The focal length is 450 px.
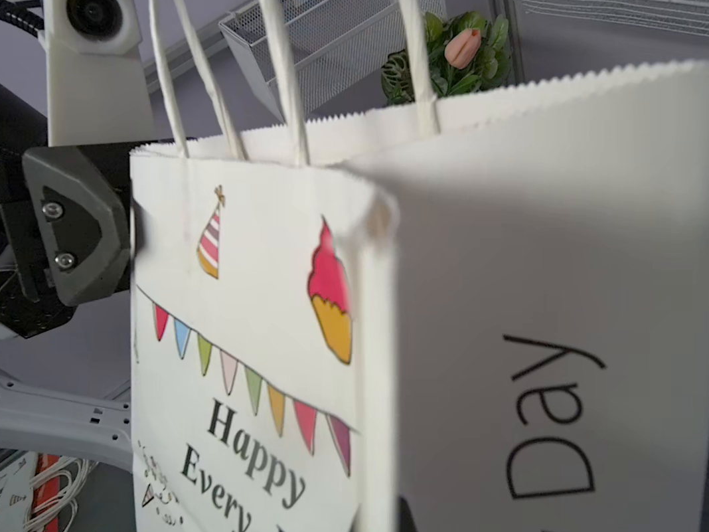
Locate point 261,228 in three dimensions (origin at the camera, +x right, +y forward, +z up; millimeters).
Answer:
(-22, 108, 8)

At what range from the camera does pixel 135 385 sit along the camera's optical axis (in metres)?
0.209

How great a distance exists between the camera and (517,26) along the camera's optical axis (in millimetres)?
797

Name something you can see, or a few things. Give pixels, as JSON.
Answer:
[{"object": "bag", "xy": [531, 299]}]

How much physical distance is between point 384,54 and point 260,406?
1.808 feet

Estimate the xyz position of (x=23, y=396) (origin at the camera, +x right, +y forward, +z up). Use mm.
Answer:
(-320, 448, -118)

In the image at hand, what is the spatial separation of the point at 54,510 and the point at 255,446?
76.4 centimetres

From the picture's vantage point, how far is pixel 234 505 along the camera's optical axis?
14.5 centimetres

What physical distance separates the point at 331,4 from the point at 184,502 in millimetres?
638

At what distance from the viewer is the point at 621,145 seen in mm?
75

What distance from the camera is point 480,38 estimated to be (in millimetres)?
537

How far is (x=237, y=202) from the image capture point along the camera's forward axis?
117 mm

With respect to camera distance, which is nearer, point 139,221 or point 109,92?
point 139,221

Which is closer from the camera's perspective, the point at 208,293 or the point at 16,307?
the point at 208,293

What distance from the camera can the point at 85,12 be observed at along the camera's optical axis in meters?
0.194

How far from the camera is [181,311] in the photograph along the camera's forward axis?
165mm

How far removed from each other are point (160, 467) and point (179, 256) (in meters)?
0.092

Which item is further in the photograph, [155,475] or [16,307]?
[16,307]
